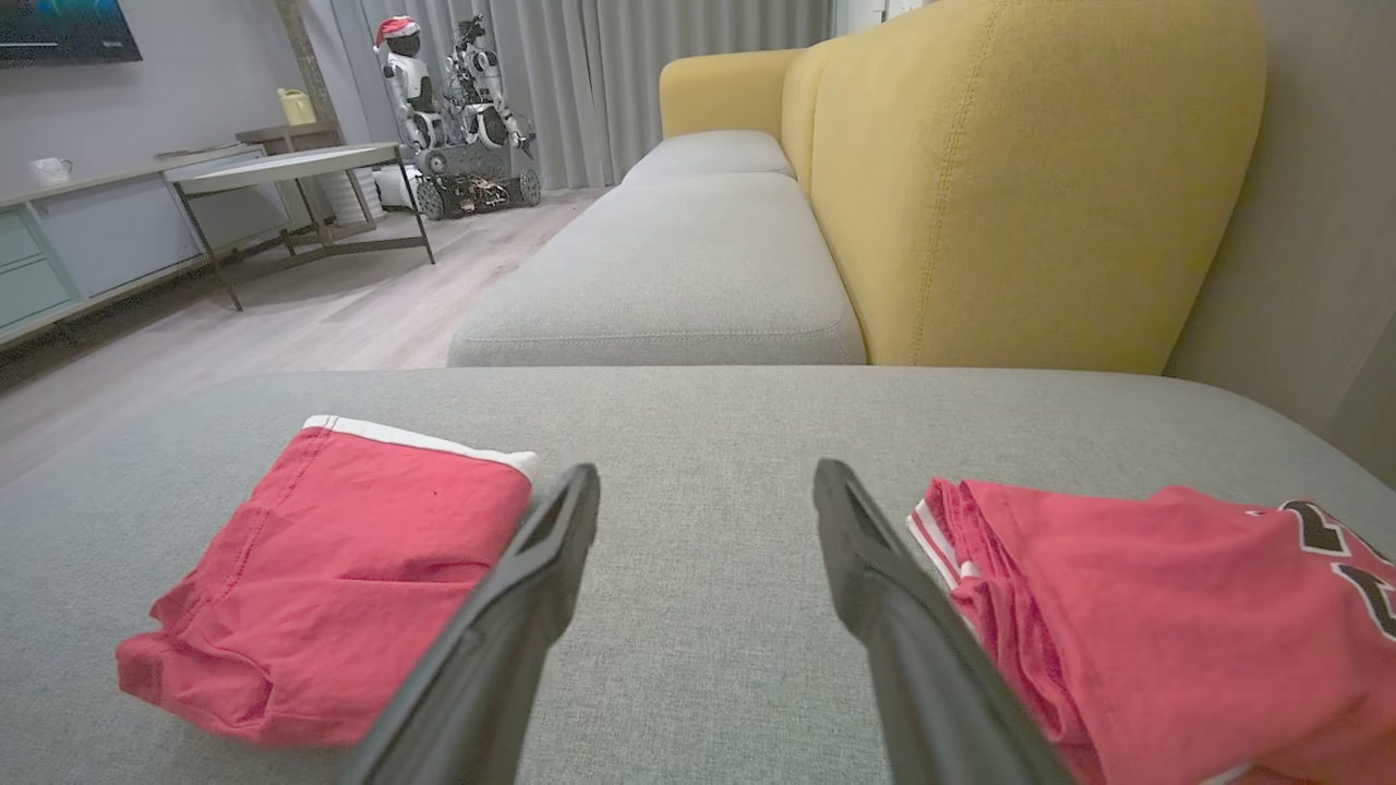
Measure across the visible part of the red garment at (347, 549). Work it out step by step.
Real size ~ 16.4 cm
Endpoints: (211, 730), (432, 439)
Size in the image = sqrt((432 - 211)**2 + (730 - 439)**2) = 365 px
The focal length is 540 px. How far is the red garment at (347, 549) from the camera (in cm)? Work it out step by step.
Distance = focal length * real size / size in the image = 540 * 16.4 / 365 = 24.3 cm
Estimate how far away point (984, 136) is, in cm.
47.7
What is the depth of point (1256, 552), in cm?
21.2
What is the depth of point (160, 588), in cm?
30.3
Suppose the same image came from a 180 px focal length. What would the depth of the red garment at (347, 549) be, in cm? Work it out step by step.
Distance = focal length * real size / size in the image = 180 * 16.4 / 365 = 8.1 cm
